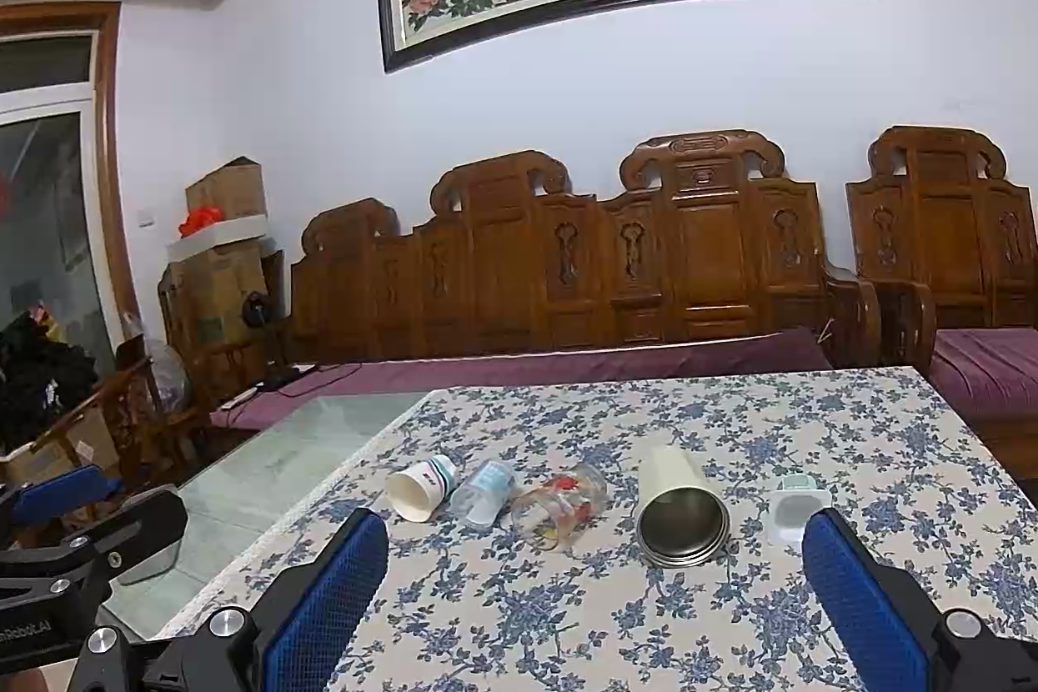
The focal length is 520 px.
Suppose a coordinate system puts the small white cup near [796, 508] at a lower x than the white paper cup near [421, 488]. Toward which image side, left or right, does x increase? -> Left
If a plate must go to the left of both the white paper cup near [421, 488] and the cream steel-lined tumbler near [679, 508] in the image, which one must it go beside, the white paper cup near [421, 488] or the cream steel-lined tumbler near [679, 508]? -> The white paper cup
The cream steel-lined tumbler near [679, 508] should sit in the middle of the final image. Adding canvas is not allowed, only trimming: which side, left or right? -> Left
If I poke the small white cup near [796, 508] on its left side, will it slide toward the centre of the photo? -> No
